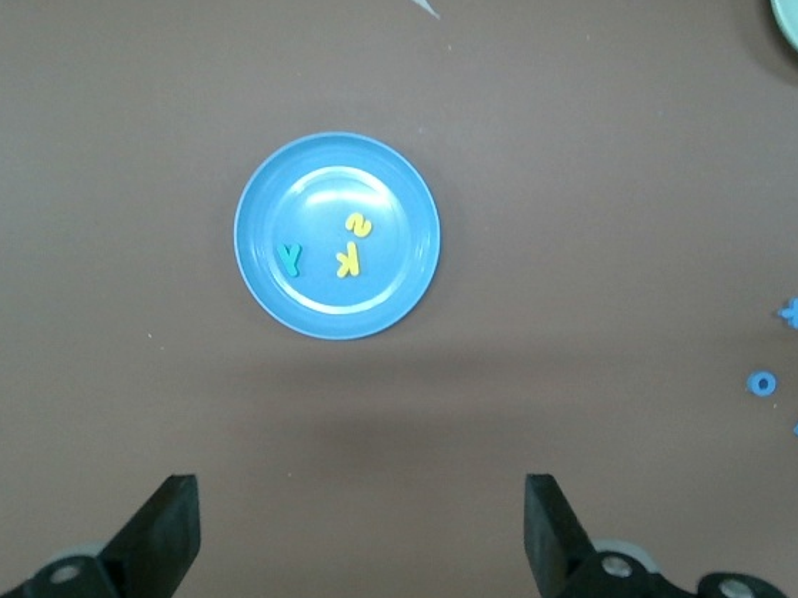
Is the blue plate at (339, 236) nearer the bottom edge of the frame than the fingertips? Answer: No.
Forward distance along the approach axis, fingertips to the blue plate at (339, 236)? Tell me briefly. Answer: About 39.0 cm, forward only.
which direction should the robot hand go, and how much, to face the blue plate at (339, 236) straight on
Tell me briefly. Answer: Adjust 4.9 cm to the left and 6.9 cm up.
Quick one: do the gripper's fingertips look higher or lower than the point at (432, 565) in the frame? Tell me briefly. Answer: In the frame, the gripper's fingertips appear higher than the point at (432, 565).
